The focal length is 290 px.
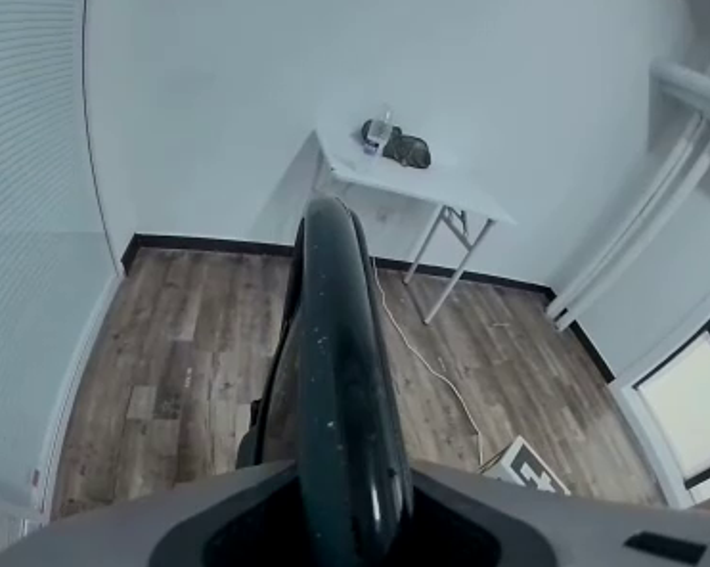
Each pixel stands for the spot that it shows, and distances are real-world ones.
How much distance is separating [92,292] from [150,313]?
26.9 centimetres

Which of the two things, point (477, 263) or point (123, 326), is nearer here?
point (123, 326)

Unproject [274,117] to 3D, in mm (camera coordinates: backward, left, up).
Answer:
(-1203, 350, 751)

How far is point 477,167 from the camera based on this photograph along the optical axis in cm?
155.7

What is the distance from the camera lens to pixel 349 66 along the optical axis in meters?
1.118

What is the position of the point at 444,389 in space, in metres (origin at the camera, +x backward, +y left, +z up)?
(-1.329, -0.449, -0.516)

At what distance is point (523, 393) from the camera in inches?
58.22

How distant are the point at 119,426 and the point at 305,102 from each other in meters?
1.489

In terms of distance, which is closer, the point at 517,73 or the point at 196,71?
the point at 196,71

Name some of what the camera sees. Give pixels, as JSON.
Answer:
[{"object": "backrest tube", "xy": [345, 389]}]

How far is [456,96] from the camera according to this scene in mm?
1277

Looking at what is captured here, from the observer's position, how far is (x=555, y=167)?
5.322ft

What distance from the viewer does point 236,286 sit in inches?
55.82

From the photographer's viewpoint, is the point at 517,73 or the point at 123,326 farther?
the point at 517,73

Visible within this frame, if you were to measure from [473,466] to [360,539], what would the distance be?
52.69 inches

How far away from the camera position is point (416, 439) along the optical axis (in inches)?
42.60

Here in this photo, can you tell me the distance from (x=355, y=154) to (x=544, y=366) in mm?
1784

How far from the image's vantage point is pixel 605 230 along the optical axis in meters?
2.092
